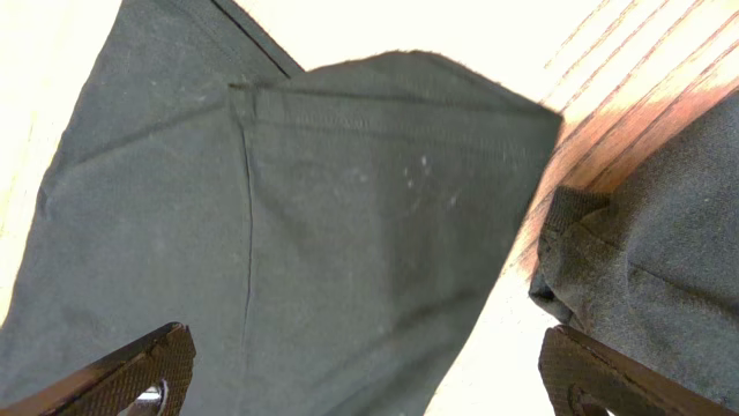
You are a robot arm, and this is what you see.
Q1. Sideways adjustment for the cloth located at (281,207) in centimetres? Tell me briefly.
A1. Approximately 5.2 centimeters to the left.

Q2. how far from the fabric located at (635,282) are the gripper tips right now
In centimetres, please. Tell me briefly.
A2. It's 10.1 centimeters.

Q3. How far should I advance the hand so its fingertips are level with the cloth located at (281,207) in centimetres? Tell me briefly.
A3. Around 13.3 centimeters forward.

